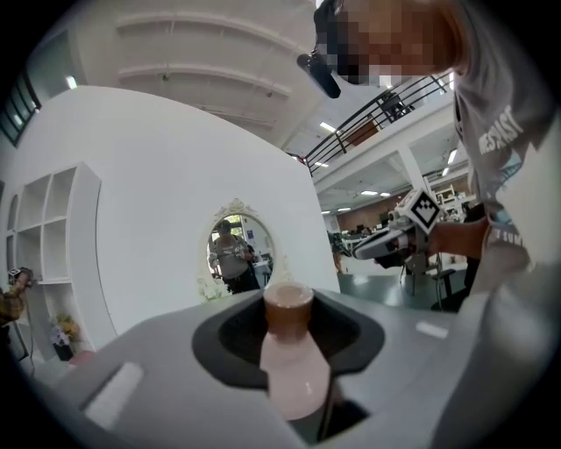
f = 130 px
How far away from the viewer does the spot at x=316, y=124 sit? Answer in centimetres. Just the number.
403
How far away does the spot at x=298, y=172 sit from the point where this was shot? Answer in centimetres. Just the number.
136
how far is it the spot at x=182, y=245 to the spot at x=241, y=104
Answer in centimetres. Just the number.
515
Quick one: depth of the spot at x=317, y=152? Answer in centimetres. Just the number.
366
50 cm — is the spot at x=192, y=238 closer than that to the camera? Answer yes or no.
No.
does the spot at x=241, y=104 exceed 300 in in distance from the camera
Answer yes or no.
No.
